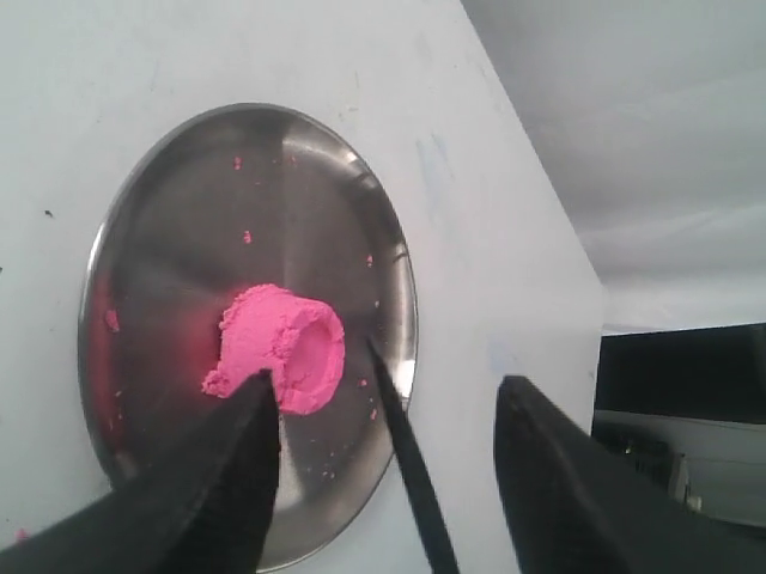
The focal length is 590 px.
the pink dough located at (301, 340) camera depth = 0.32m
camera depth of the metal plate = 0.34m
